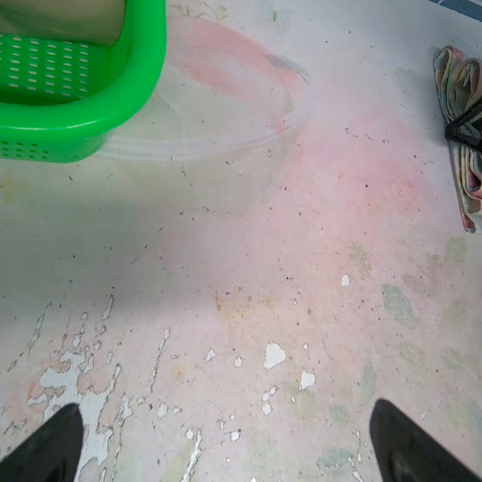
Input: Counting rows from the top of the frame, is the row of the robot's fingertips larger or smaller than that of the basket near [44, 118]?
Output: larger
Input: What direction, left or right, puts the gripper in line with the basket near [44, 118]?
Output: left
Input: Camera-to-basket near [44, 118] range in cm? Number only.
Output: 12.9
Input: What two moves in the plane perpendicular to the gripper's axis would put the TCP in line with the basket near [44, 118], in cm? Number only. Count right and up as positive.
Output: [-7.8, 7.5]
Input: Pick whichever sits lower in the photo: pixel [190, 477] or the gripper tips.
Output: pixel [190, 477]
